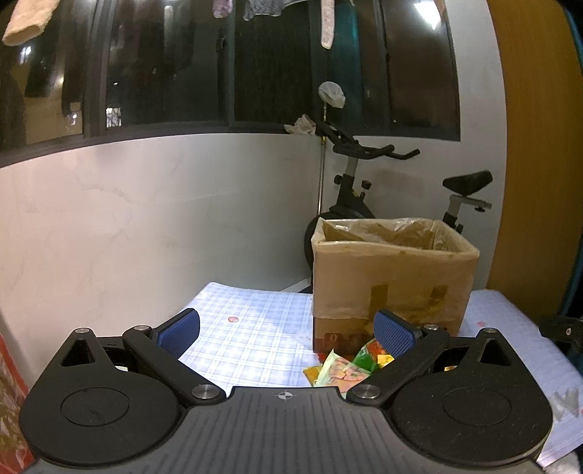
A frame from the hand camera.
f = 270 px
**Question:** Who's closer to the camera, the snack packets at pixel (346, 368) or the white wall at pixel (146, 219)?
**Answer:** The snack packets is closer.

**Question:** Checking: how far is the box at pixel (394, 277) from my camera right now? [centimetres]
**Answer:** 40.3 centimetres, roughly.

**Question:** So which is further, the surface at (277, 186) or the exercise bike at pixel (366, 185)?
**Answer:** The surface at (277, 186).

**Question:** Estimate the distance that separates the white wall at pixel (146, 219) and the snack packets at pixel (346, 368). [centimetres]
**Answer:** My estimate is 98.1 centimetres.

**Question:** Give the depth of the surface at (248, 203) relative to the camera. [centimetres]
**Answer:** That's 137.9 centimetres.

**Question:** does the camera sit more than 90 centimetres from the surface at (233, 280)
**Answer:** yes

